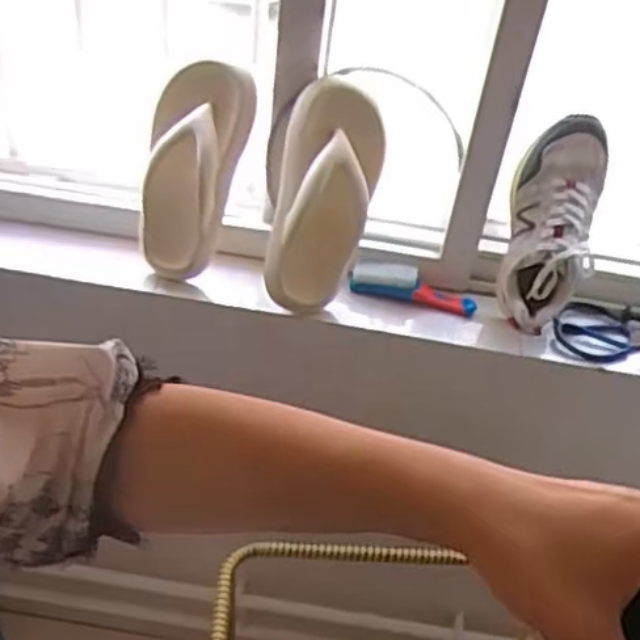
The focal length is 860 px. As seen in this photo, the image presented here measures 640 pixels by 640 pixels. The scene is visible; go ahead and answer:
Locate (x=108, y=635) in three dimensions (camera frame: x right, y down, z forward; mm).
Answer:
(-382, 569, 1519)

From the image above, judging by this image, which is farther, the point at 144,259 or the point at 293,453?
the point at 144,259

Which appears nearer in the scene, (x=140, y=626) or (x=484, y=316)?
(x=484, y=316)

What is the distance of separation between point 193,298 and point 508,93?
415mm

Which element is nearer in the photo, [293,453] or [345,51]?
[293,453]

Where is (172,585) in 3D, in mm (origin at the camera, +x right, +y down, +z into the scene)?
(-234, 422, 1339)

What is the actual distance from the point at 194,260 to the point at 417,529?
68.2 cm

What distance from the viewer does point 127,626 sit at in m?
1.504

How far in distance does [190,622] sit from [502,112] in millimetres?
958

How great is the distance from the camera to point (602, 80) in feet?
3.733

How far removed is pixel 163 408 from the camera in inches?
15.39

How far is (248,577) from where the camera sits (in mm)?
1390

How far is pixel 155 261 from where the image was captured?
1.015m

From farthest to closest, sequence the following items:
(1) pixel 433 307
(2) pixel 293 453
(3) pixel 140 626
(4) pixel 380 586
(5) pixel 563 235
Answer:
(3) pixel 140 626
(4) pixel 380 586
(1) pixel 433 307
(5) pixel 563 235
(2) pixel 293 453

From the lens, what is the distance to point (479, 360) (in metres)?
0.999

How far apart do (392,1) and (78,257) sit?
0.478m

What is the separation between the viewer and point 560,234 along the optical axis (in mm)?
935

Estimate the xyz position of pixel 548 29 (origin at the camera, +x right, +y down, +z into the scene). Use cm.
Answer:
(28.3, -35.7, 108.1)

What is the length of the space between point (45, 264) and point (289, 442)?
73.3 cm

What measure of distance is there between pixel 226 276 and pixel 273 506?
0.673m

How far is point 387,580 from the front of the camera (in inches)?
53.40

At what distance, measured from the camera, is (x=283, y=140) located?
94.2cm

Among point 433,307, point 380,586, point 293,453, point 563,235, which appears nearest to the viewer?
point 293,453
